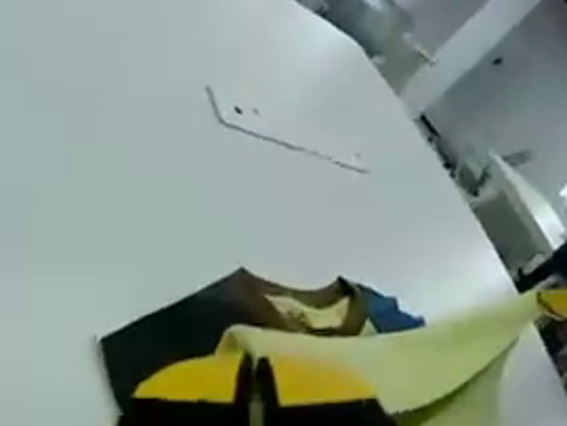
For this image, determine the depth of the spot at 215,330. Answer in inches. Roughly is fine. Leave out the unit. 10
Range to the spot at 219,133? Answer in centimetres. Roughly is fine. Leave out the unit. 41
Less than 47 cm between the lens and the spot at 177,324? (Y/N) Y.
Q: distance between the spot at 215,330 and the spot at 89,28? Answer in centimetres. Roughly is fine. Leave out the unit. 30
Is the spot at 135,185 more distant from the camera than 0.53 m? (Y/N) N.
